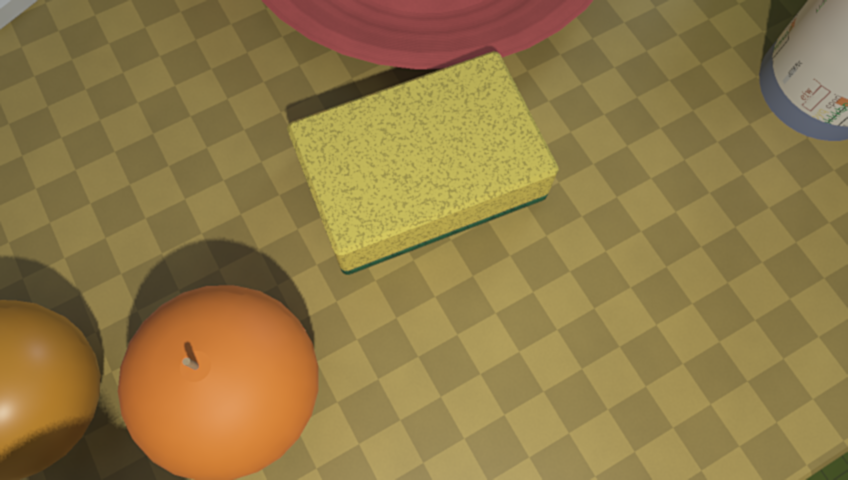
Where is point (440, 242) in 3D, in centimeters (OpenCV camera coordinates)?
(0.8, 0.1, 33.2)

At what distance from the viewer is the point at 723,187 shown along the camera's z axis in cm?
34.2

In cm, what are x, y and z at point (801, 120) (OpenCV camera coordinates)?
(18.5, -5.9, 34.5)

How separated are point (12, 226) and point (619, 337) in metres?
0.289

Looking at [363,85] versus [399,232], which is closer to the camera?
[399,232]

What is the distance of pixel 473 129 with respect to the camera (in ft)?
1.036

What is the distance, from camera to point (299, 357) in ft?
0.862

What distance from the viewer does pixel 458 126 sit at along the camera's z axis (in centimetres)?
31.6

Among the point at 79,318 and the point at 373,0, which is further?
the point at 373,0

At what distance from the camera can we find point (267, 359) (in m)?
0.251

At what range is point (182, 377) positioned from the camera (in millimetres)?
243

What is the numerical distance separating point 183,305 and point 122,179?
0.378ft

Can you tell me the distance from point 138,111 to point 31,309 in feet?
0.405

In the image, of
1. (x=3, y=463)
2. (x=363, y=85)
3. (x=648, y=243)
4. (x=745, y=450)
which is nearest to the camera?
(x=3, y=463)

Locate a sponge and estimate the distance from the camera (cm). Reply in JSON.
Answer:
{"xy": [422, 161], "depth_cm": 31.0}

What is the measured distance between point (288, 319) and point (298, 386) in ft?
0.087

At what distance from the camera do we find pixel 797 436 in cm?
30.4

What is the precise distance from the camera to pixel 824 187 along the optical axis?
0.343 m
